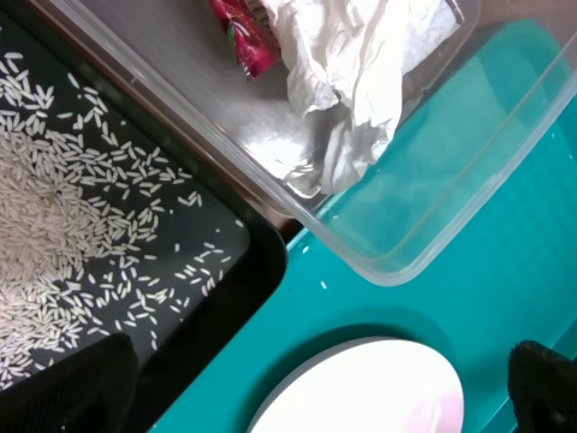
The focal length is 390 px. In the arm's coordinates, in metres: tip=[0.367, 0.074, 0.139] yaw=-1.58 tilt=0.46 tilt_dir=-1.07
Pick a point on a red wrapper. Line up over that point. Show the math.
Red wrapper: at (255, 49)
Going straight down, the gripper lands at: (219, 219)
Error right in the picture ≈ 0.008 m
Error up in the picture ≈ 0.084 m
Picture right, in the arm's axes = (cos(yaw), sin(yaw)) = (cos(-1.58), sin(-1.58)) = (-0.009, -1.000)
Picture up, in the arm's axes = (-sin(yaw), cos(yaw)) = (1.000, -0.009)
Move = error right * picture right + error up * picture up = 0.008 * (-0.009, -1.000) + 0.084 * (1.000, -0.009) = (0.084, -0.009) m
Goal = tip + move = (0.367, 0.074) + (0.084, -0.009) = (0.451, 0.065) m
Distance to move = sqrt(0.084^2 + (-0.009)^2) = 0.084 m
Lined up already (within 0.02 m)? 0.084 >= 0.02, so no
